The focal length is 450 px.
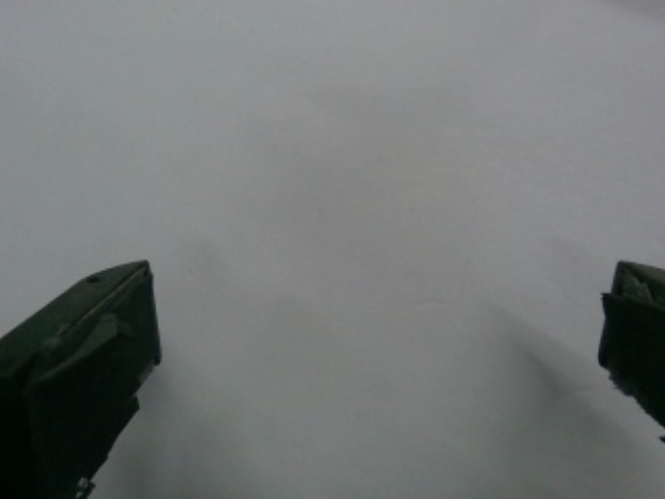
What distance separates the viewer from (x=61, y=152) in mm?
147

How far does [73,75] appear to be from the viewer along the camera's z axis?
0.160 metres

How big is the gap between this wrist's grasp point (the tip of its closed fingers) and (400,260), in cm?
1.8

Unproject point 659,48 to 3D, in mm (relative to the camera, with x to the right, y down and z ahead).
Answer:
(116, -71, 157)

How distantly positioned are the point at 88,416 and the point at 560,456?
10.1 centimetres

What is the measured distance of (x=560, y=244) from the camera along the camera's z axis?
12.8 centimetres

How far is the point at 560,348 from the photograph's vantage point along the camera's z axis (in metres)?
0.116

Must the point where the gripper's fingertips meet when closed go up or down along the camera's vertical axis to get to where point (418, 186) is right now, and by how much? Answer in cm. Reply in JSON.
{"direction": "up", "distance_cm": 2.6}

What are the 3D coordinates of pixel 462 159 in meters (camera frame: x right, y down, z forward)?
(0.041, -0.028, 0.141)

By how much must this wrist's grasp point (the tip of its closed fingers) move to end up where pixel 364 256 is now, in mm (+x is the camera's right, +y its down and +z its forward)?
(-1, -4, 17)

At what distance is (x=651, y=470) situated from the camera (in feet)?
0.341

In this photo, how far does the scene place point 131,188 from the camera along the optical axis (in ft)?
0.460

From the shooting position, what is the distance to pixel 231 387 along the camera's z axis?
11.6cm

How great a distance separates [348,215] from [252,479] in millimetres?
74

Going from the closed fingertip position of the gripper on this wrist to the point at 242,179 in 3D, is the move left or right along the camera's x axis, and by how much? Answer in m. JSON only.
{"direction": "left", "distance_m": 0.038}

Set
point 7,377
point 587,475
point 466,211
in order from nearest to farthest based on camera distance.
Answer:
point 7,377 → point 587,475 → point 466,211

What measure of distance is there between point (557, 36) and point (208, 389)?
166 millimetres

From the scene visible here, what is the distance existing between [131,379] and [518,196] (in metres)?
0.114

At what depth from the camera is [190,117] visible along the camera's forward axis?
15.1 centimetres

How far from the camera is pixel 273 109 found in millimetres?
151

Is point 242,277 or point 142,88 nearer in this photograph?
point 242,277

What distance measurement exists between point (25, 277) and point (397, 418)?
110mm

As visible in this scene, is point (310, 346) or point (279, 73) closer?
point (310, 346)

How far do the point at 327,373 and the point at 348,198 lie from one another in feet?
0.170

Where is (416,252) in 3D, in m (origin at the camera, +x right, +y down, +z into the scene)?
(0.024, 0.001, 0.129)

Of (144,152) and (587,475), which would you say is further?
(144,152)

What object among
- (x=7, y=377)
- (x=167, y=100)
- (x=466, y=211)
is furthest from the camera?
(x=167, y=100)
